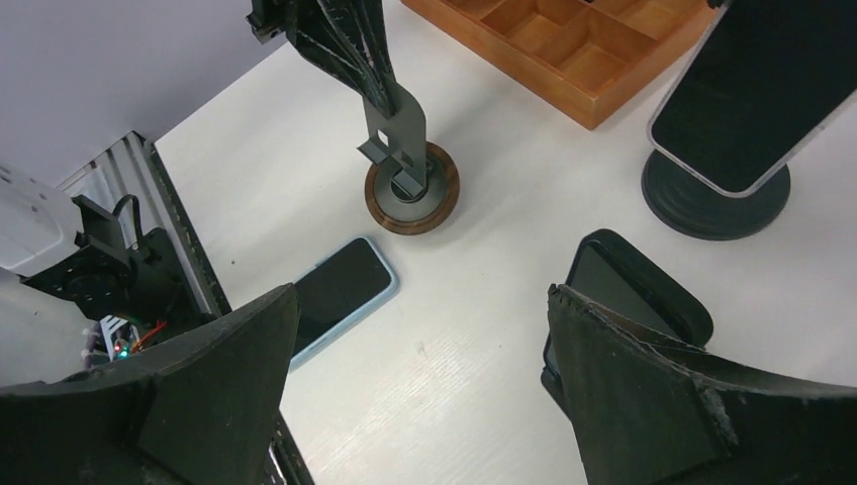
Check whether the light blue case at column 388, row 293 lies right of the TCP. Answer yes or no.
no
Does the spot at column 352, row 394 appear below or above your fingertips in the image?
below
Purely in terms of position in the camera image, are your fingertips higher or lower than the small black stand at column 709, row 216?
lower
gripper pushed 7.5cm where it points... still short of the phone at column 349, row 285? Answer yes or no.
yes
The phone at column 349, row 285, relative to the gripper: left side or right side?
left
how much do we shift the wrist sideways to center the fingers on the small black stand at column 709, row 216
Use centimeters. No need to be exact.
right: 24
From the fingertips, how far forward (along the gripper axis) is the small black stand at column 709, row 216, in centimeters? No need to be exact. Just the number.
17
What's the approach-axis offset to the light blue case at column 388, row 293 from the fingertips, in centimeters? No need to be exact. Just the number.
15
